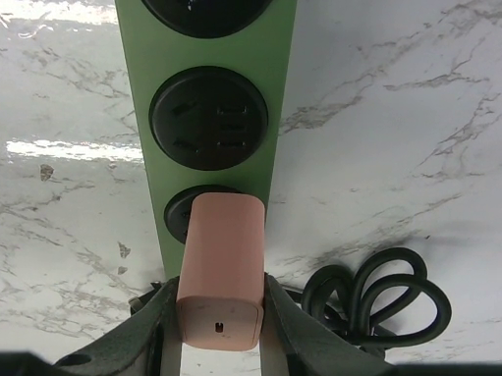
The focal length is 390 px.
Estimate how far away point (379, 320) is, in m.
0.246
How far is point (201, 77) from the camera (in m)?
0.105
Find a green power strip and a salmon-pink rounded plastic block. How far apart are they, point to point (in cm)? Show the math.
Green power strip: at (158, 53), depth ≈ 10.2 cm
Salmon-pink rounded plastic block: at (222, 279), depth ≈ 11.8 cm
Offset in the image plane ≈ 6.4 cm
Depth offset = 11.8 − 10.2 = 1.6 cm
Straight-line distance = √(offset in the image plane² + depth offset²) = √(6.4² + 1.6²) = 6.6 cm
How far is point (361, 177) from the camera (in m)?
0.177
